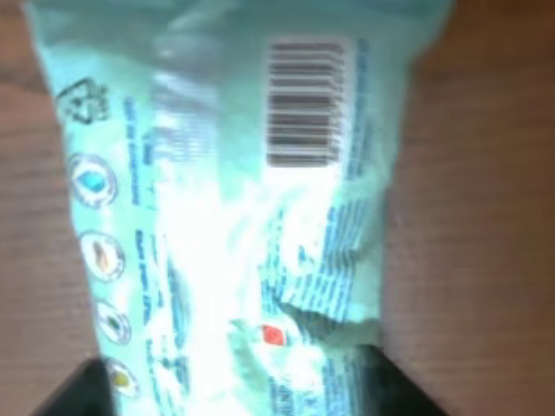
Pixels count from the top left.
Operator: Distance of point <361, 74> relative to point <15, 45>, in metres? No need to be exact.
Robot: 0.08 m.
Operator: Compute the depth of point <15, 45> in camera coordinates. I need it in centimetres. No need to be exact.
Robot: 13 cm.
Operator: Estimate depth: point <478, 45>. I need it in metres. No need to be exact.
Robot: 0.13 m.
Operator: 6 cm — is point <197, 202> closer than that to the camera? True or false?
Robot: False.
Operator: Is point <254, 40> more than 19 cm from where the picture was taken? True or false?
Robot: False.
